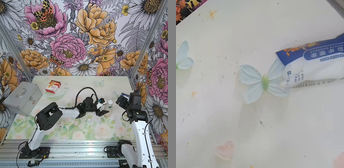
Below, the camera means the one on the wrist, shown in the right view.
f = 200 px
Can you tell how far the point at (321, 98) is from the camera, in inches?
~12.8 in.

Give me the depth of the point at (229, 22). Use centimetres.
~47.1 cm.

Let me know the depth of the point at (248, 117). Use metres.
~0.352 m.

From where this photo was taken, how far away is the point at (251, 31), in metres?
~0.437 m.

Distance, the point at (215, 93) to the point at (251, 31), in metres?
~0.147 m.

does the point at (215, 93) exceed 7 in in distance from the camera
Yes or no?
Yes.

